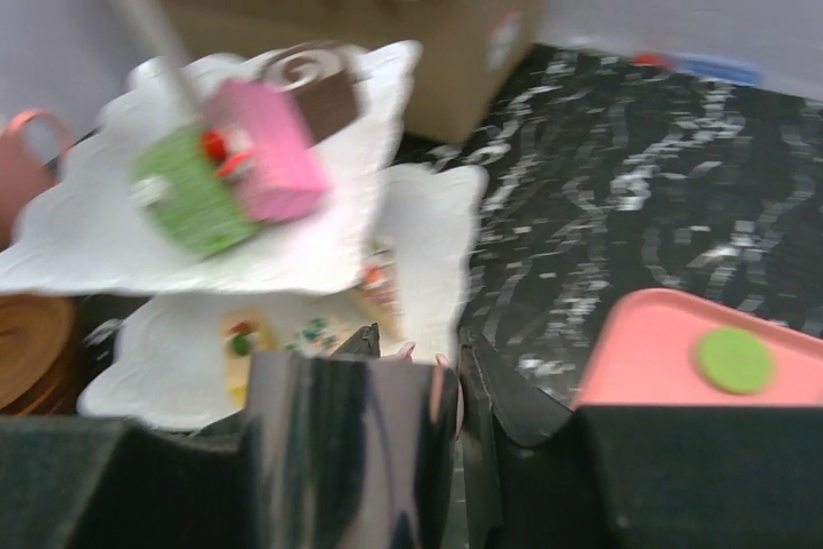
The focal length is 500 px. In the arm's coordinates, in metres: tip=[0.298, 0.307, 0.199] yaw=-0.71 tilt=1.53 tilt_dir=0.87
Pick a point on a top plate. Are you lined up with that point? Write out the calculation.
Top plate: at (89, 248)
Spot straight below the gripper: (472, 494)
Error right in the image: about -0.178 m
Error up in the image: about 0.090 m
Image right, in the arm's axes = (cos(yaw), sin(yaw)) = (cos(-0.71), sin(-0.71)) = (0.758, -0.652)
Image up, in the arm's axes = (-sin(yaw), cos(yaw)) = (0.652, 0.758)
Move = error right * image right + error up * image up = -0.178 * (0.758, -0.652) + 0.090 * (0.652, 0.758) = (-0.076, 0.184) m
New position = tip + move = (0.298, 0.307) + (-0.076, 0.184) = (0.222, 0.491) m
Distance to move = sqrt((-0.076)^2 + 0.184^2) = 0.199 m
Lined up (within 0.02 m)? 0.199 >= 0.02, so no
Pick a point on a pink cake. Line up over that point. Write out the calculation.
Pink cake: at (281, 177)
Spot straight below the gripper: (472, 494)
Error right in the image: about -0.064 m
Error up in the image: about 0.095 m
Image right, in the arm's axes = (cos(yaw), sin(yaw)) = (cos(-0.71), sin(-0.71)) = (0.758, -0.652)
Image up, in the arm's axes = (-sin(yaw), cos(yaw)) = (0.652, 0.758)
Move = error right * image right + error up * image up = -0.064 * (0.758, -0.652) + 0.095 * (0.652, 0.758) = (0.013, 0.114) m
New position = tip + move = (0.298, 0.307) + (0.013, 0.114) = (0.311, 0.421) m
Distance to move = sqrt(0.013^2 + 0.114^2) = 0.115 m
Lined up before moving (within 0.02 m)? 0.115 >= 0.02, so no
